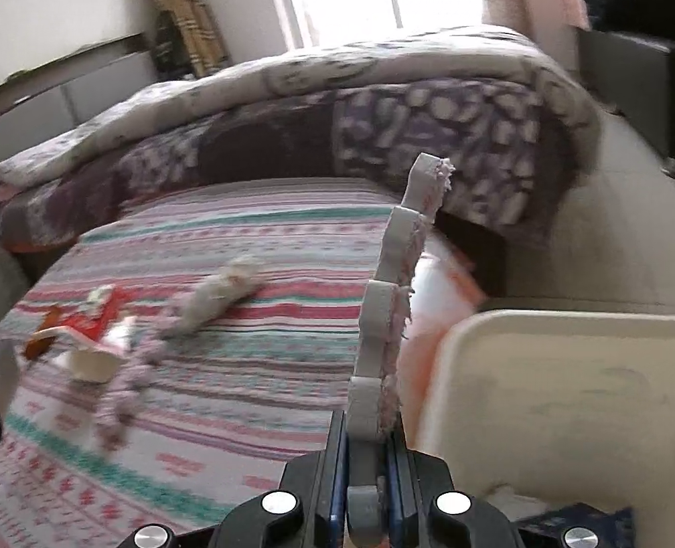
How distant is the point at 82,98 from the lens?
5.880 feet

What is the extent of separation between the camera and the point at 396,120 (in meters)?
0.53

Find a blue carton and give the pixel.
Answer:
(577, 522)

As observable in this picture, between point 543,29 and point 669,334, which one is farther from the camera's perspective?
point 543,29

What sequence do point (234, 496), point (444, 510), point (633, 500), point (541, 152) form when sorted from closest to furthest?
point (444, 510) → point (234, 496) → point (633, 500) → point (541, 152)

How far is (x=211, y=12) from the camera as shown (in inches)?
96.86

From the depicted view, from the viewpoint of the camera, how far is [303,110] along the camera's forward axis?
59.1 centimetres

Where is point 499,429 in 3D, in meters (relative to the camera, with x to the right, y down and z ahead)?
(0.132, 0.125, 0.300)

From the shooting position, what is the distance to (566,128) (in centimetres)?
50.6

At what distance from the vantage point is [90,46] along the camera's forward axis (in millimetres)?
1791

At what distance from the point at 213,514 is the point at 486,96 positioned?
0.53 meters

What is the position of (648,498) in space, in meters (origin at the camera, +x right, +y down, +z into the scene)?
(0.295, 0.206, 0.265)

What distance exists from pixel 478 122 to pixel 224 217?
0.33m

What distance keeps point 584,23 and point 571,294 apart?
5.631 feet

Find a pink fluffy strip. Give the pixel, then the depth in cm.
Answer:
(209, 307), 32.2 cm

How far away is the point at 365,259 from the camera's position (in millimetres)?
353

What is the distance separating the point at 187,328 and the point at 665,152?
1241mm

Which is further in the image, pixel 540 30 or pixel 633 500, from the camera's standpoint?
pixel 540 30

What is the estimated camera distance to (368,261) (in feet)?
1.15
